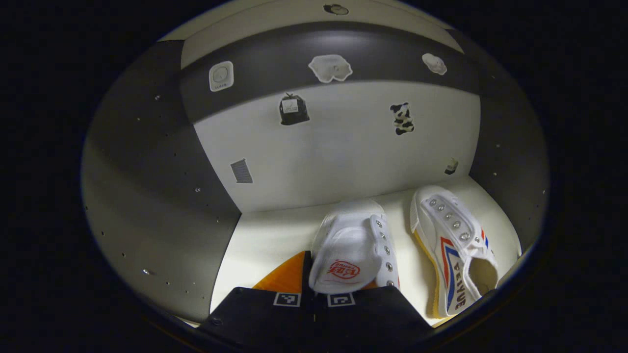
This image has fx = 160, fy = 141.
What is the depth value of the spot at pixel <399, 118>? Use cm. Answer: ~15.6 cm
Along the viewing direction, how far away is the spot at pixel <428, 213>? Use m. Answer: ~0.142 m
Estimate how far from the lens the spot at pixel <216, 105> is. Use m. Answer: ~0.145 m
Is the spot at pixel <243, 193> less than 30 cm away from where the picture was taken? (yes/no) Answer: yes
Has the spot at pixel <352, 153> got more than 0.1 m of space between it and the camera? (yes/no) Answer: yes
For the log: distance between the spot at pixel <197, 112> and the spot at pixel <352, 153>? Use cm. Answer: ~21.4 cm
